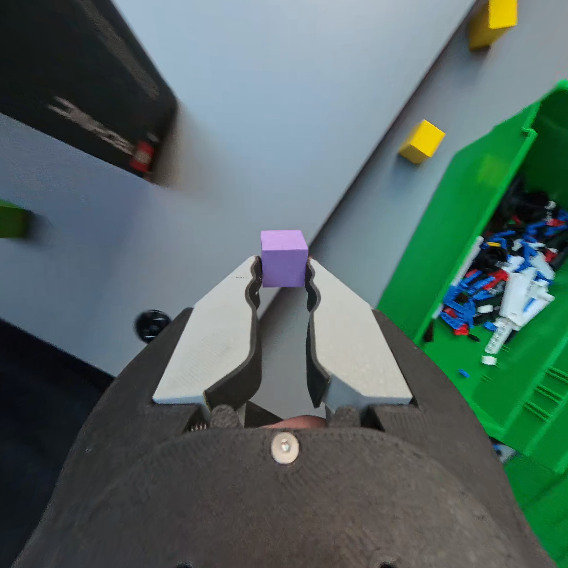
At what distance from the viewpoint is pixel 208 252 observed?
21.2 cm

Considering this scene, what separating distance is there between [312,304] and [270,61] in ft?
0.66

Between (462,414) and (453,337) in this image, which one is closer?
(462,414)

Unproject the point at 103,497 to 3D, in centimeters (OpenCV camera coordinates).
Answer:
(-3.3, 3.9, 4.3)

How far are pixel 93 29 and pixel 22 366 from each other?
12.50 inches

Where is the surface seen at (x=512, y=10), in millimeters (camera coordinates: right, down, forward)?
(209, -250, 218)

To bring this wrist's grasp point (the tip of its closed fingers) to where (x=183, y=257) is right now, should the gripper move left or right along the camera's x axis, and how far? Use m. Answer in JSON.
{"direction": "left", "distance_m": 0.089}

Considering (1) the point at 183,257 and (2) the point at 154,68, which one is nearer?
(2) the point at 154,68

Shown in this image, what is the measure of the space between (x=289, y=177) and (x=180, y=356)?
176mm

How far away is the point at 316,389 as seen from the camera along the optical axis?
0.07 m

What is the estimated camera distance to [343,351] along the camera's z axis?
0.251ft

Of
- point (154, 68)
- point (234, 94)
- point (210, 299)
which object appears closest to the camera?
point (210, 299)

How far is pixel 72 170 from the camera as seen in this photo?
19.3 centimetres

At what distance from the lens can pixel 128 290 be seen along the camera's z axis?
0.21 m

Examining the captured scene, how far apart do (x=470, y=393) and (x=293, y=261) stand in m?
0.36

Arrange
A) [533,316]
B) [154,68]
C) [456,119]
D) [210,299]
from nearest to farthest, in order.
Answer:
[210,299]
[154,68]
[456,119]
[533,316]

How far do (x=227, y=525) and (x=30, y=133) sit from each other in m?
0.29

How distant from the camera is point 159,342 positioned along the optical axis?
3.11 inches

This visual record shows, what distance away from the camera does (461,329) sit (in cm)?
30.0

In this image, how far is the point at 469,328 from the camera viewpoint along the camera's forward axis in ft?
0.99

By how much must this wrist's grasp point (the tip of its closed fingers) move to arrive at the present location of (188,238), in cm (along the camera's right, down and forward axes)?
(-8.4, -2.5, 5.6)

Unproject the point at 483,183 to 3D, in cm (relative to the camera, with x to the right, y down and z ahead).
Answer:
(16.6, -8.4, 19.9)

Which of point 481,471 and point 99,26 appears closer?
point 481,471

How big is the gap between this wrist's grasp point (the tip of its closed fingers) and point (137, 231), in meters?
0.14

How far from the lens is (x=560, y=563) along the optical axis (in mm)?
267

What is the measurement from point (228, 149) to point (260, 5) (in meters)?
0.10

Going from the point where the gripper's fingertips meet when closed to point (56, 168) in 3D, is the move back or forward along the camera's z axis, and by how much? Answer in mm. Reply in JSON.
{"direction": "forward", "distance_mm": 39}
